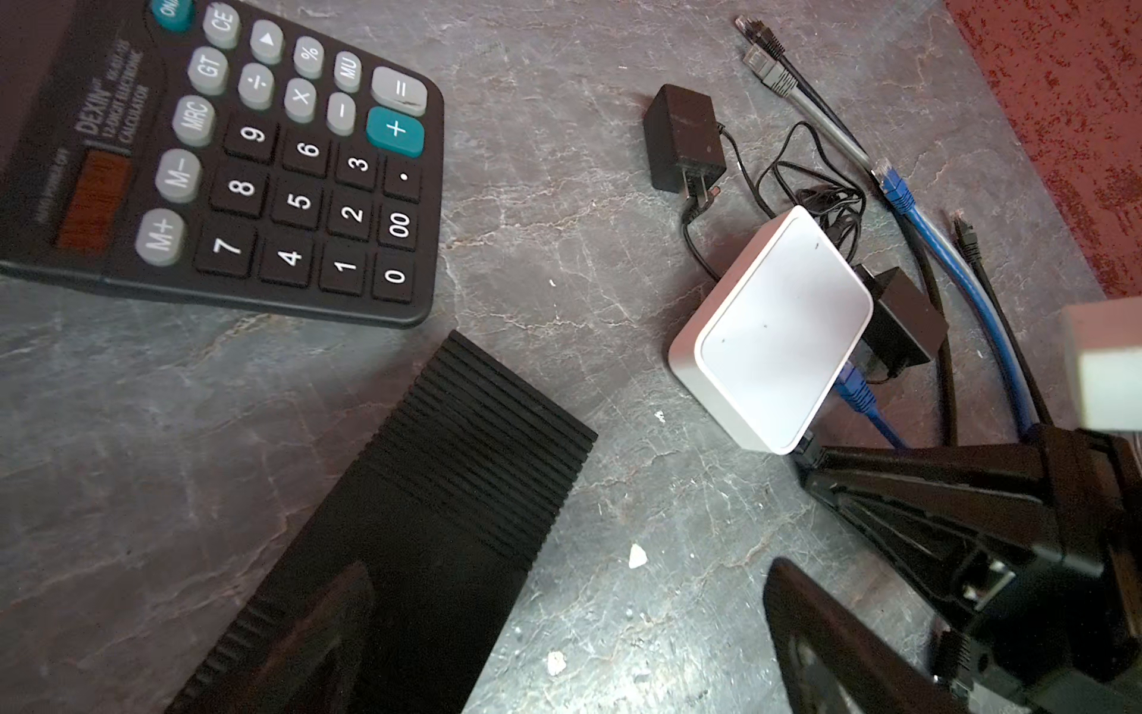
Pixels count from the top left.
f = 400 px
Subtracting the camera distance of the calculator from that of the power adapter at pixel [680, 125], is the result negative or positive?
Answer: positive
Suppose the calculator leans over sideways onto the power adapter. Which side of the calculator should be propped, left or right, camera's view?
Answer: right
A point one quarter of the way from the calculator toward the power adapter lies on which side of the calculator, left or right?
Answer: right
